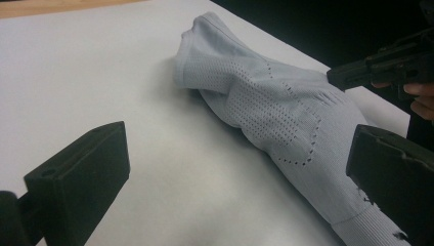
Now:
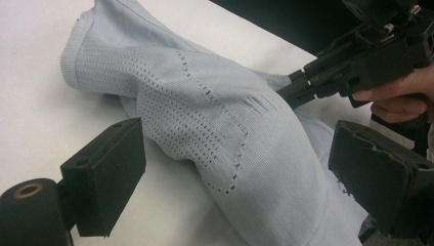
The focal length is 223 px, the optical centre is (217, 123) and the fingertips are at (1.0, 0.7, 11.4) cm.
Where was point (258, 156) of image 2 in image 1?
[330, 136]
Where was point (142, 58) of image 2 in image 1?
[239, 62]
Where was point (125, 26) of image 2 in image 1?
[216, 43]
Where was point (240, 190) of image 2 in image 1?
[315, 161]
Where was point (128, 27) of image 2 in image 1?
[219, 44]
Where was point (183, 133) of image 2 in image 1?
[268, 120]
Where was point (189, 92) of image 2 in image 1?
[275, 88]
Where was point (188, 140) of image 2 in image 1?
[272, 125]
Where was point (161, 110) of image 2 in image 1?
[248, 102]
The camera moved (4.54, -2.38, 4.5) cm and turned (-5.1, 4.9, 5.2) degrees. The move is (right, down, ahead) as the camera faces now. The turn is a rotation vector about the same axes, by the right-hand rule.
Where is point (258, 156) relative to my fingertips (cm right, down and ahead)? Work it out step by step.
In image 1: (330, 136)
Lens distortion: small
Without the rotation = (330, 136) rotated by (5.1, -4.9, -5.2) degrees = (307, 107)
Parallax in x = 307 - 258 = 49 px
Pixels from centre = 307 - 217 = 90 px
Depth = (focal length * move right - pixels from centre * move ahead) / parallax = (223 * 4.54 - 90 * 4.5) / 49 = (1012.42 - 405) / 49 = 607.42 / 49 = 12.4 cm
Right of the camera = (x - centre x) * depth / focal length = (258 - 217) * 12.4 / 223 = 2.3 cm
Down from the camera = (y - centre y) * depth / focal length = (156 - 123) * 12.4 / 223 = 1.8 cm
Offset = (right, down, depth) - fingertips = (2.3, 1.8, 12.4) - (1.0, 0.7, 11.4) = (1.3, 1.1, 1.0) cm
Between the fingers? maybe
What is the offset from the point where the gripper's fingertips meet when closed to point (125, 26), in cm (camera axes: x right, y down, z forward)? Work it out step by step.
In image 1: (216, 43)
Lens distortion: small
Without the rotation = (216, 43) rotated by (5.1, -4.9, -5.2) degrees = (188, 21)
Parallax in x = 188 - 125 = 63 px
Pixels from centre = 188 - 217 = -29 px
Depth = (focal length * move right - pixels from centre * move ahead) / parallax = (223 * 4.54 - (-29) * 4.5) / 63 = (1012.42 - (-130.5)) / 63 = 1142.92 / 63 = 18.1 cm
Right of the camera = (x - centre x) * depth / focal length = (125 - 217) * 18.1 / 223 = -7.5 cm
Down from the camera = (y - centre y) * depth / focal length = (26 - 123) * 18.1 / 223 = -7.9 cm
Offset = (right, down, depth) - fingertips = (-7.5, -7.9, 18.1) - (1.0, 0.7, 11.4) = (-8.5, -8.6, 6.7) cm
Between the fingers? no
